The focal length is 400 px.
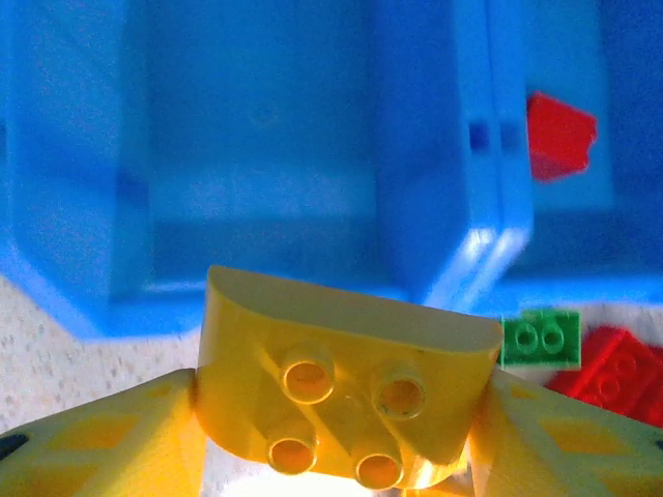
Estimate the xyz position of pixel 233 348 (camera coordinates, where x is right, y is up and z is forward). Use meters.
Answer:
(-0.019, -0.019, 0.077)

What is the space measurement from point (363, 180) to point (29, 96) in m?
0.15

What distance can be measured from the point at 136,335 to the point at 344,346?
4.89 inches

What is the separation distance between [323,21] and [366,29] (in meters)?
0.03

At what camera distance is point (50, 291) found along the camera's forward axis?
12.8 cm

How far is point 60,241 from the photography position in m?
0.13

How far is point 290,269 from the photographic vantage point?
22.4 centimetres

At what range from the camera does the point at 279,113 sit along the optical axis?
22.7 centimetres

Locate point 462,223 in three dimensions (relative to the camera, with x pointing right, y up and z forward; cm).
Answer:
(4.2, 0.8, 13.0)

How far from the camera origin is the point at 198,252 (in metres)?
0.22

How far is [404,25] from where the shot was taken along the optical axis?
180 mm

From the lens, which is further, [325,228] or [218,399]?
[325,228]

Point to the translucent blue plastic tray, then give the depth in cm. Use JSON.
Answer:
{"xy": [258, 155], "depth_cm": 22.5}

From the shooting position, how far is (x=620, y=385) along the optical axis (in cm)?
22.7

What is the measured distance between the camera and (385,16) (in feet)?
0.68

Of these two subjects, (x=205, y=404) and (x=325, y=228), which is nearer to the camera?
(x=205, y=404)

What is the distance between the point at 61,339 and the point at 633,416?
324mm

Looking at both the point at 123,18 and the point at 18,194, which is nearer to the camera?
the point at 18,194
